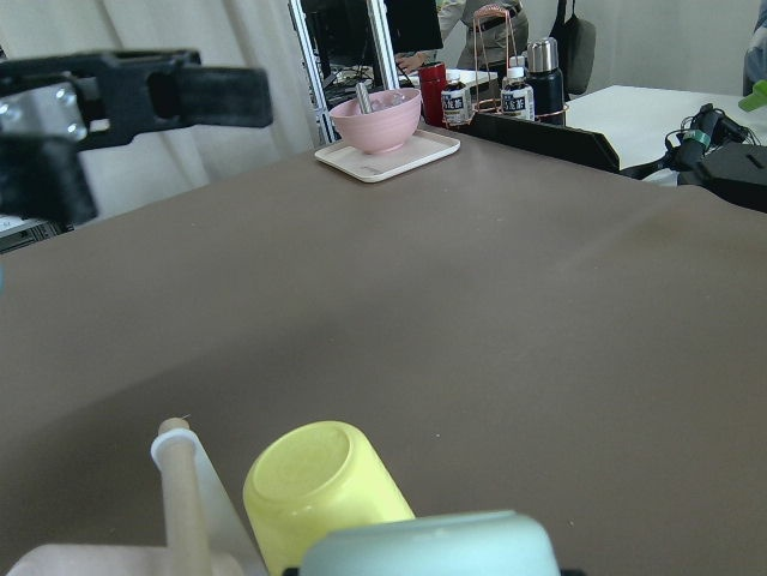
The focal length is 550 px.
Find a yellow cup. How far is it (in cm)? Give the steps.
Position in the image: (325, 486)
Edge pixels: (248, 518), (382, 461)
Span in pixels = √((382 - 248)² + (518 - 461)²) = 146 px
True span ≈ 6.0 cm
Distance from the camera = focal length × true span / span in pixels = 550 × 6.0 / 146 = 22.6 cm
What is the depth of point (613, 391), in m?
0.451
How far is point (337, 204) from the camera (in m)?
0.971
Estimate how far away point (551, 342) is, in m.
0.521
